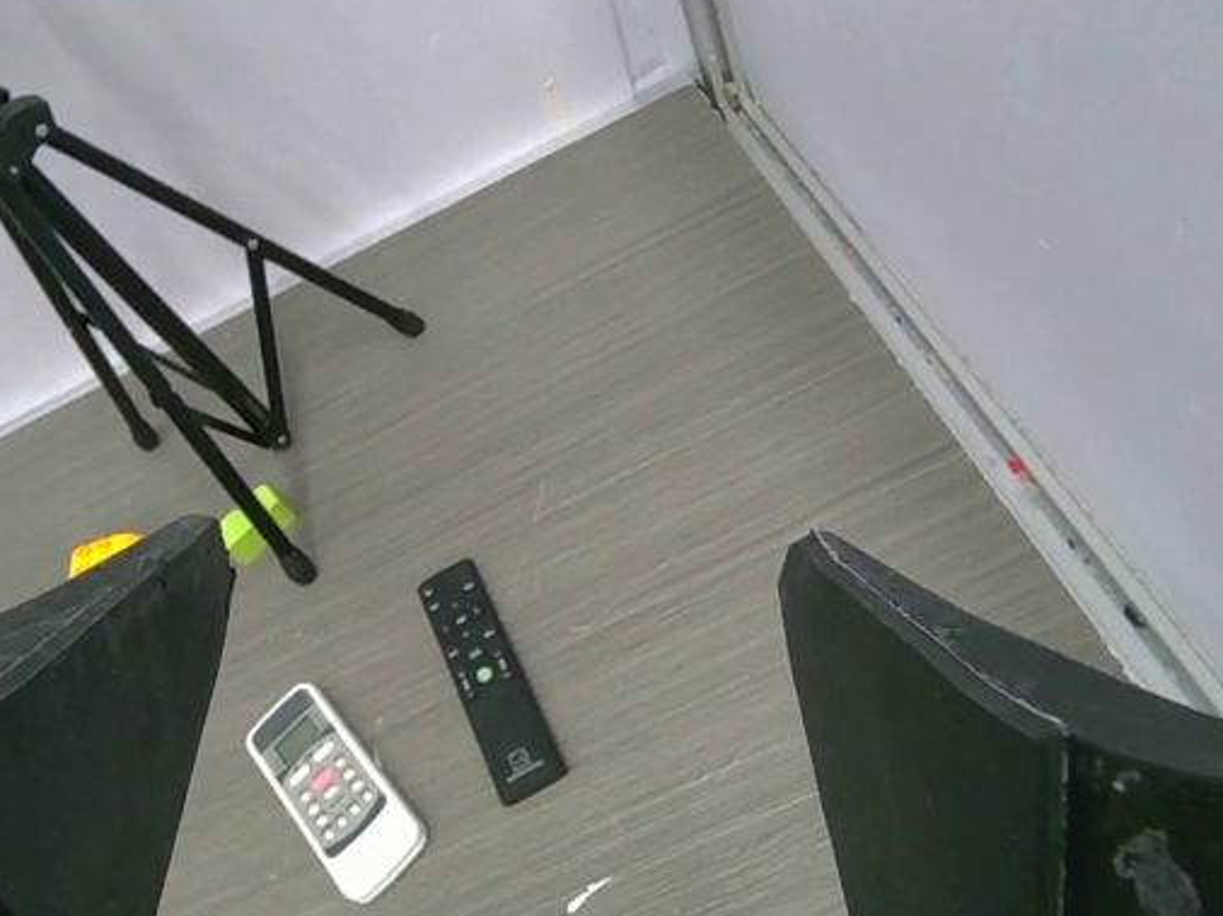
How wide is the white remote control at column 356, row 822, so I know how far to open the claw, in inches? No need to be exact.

2

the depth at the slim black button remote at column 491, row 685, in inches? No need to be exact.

23

